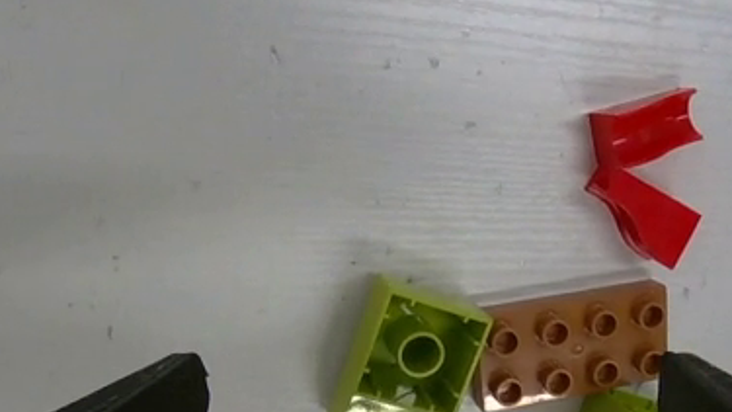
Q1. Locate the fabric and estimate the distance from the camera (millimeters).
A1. Not in view

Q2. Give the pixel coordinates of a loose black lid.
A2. Not in the image

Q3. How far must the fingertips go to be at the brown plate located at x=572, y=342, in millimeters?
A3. 97

